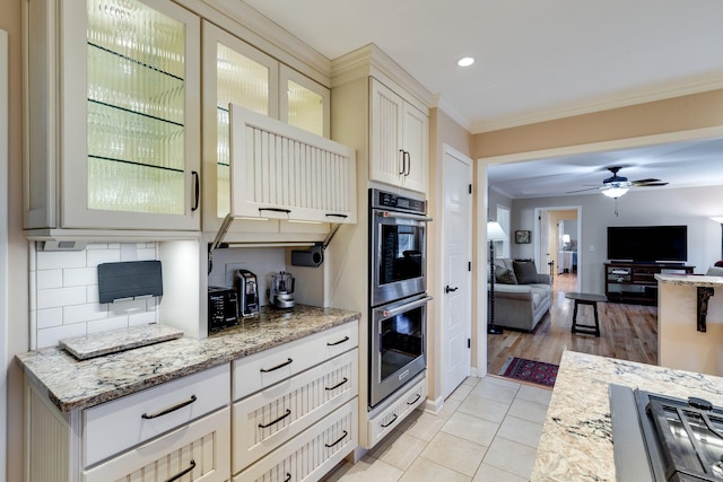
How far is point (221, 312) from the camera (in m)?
1.678
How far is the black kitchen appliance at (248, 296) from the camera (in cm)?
194.1
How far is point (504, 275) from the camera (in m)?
5.609
